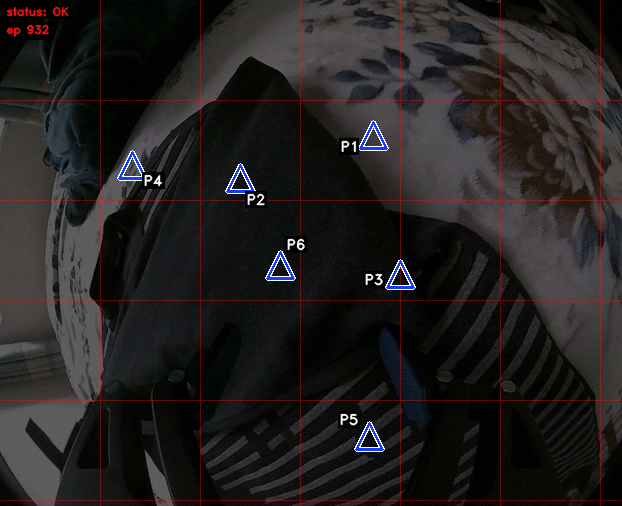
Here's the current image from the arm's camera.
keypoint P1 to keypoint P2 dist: 8 cm
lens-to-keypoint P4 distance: 23 cm
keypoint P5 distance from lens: 10 cm
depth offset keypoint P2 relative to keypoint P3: 3 cm
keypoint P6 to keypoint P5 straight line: 11 cm
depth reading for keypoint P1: 11 cm
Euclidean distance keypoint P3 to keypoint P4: 33 cm
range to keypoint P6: 12 cm
